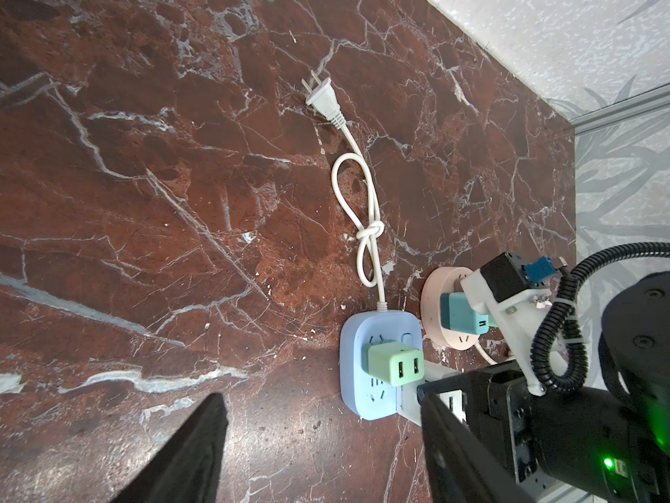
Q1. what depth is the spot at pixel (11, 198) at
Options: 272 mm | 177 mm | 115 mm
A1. 177 mm

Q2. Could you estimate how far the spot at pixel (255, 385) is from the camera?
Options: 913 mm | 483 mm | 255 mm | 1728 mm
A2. 255 mm

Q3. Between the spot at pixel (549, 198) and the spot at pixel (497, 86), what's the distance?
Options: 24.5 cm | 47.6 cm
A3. 24.5 cm

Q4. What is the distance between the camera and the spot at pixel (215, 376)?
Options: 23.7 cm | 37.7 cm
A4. 23.7 cm

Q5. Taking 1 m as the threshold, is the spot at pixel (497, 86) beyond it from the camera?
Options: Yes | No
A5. No

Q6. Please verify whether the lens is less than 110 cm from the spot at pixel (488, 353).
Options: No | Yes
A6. Yes

